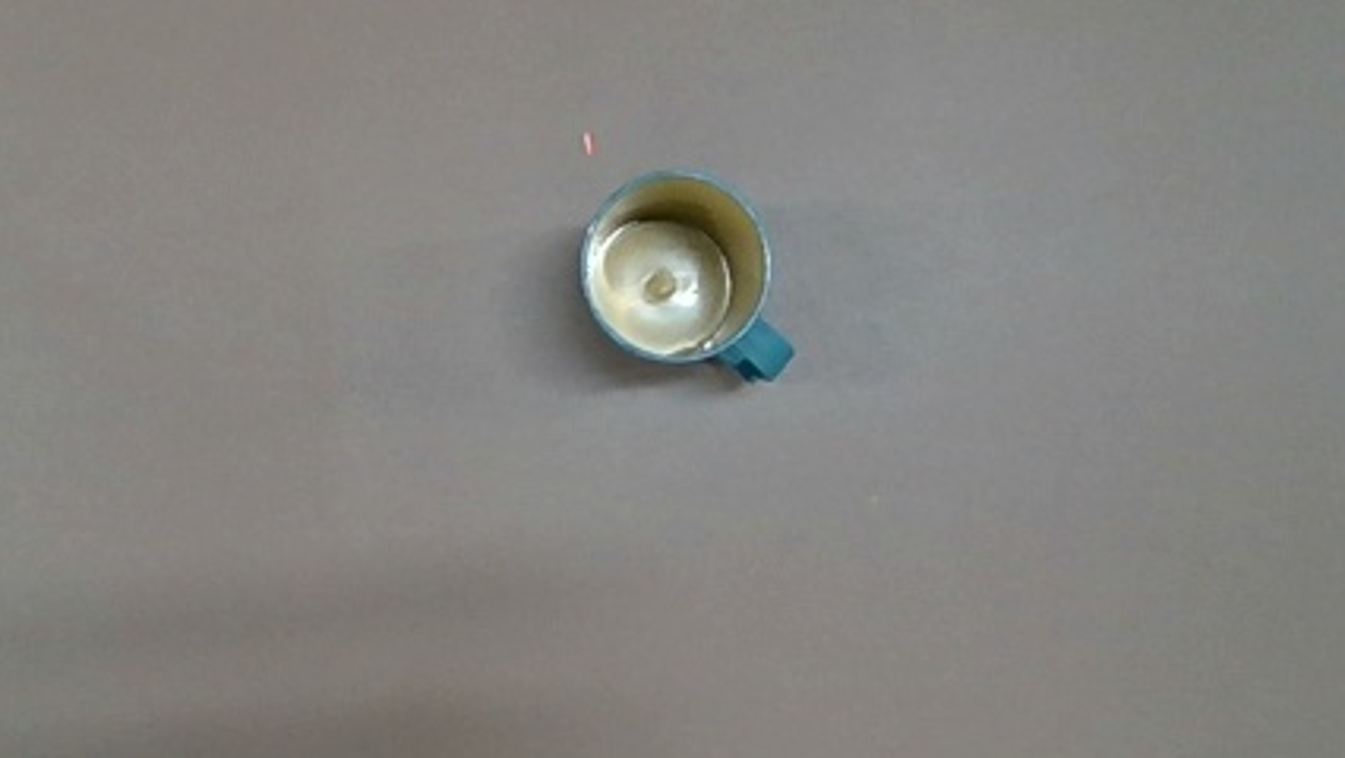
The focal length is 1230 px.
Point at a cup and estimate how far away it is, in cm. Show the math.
Pixel: (677, 257)
Opposite edges: (653, 175), (698, 359)
Span in the image = √((698 − 653)² + (359 − 175)²) = 189 px
True span ≈ 9.4 cm
Depth = focal length × true span / span in the image = 1230 × 9.4 / 189 = 61.2 cm
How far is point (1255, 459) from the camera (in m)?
0.604
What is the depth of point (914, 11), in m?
0.613
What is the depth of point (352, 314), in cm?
61.9
